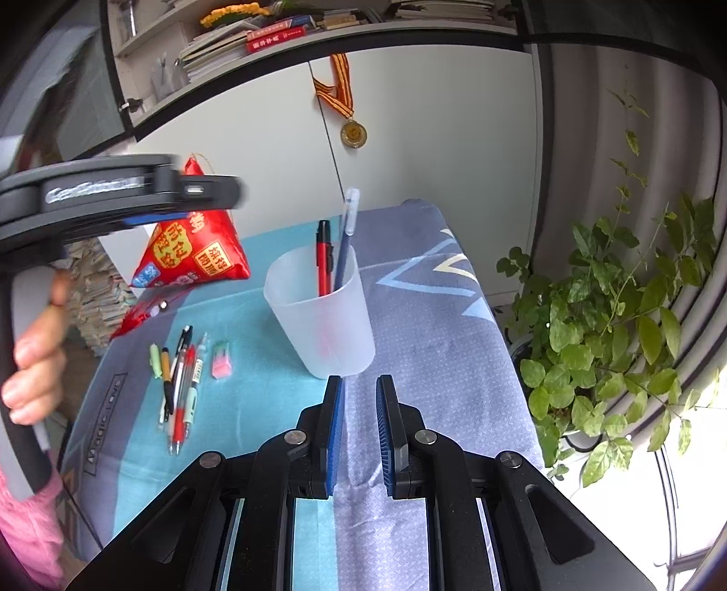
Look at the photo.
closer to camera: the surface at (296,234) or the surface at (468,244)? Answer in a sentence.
Between the surface at (296,234) and the surface at (468,244), the one closer to the camera is the surface at (296,234).

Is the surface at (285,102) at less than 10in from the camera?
No.

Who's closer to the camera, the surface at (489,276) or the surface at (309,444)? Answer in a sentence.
Between the surface at (489,276) and the surface at (309,444), the one more in the foreground is the surface at (309,444).

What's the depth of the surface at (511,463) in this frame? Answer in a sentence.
The distance from the camera to the surface at (511,463) is 2.4in.

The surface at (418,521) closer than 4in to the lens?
No.

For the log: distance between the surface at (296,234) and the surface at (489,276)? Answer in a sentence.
The vector from the surface at (296,234) to the surface at (489,276) has a length of 25.0in.

